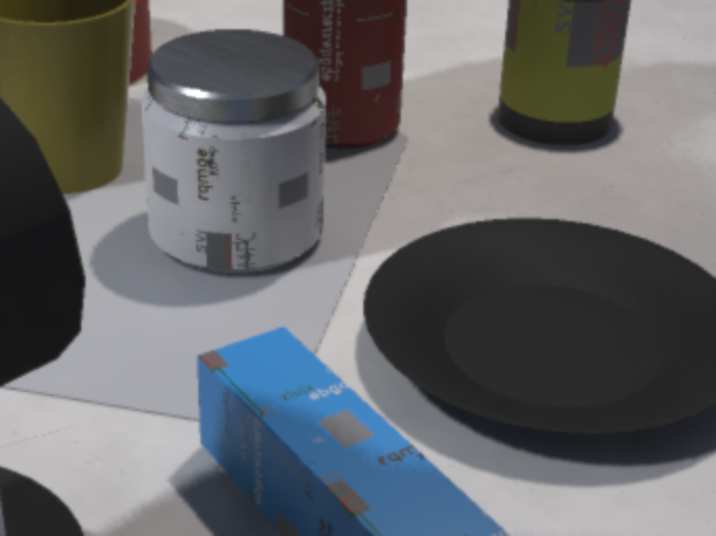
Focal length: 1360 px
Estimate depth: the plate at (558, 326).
63 cm
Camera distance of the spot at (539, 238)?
68 cm
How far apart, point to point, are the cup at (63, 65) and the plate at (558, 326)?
28 cm
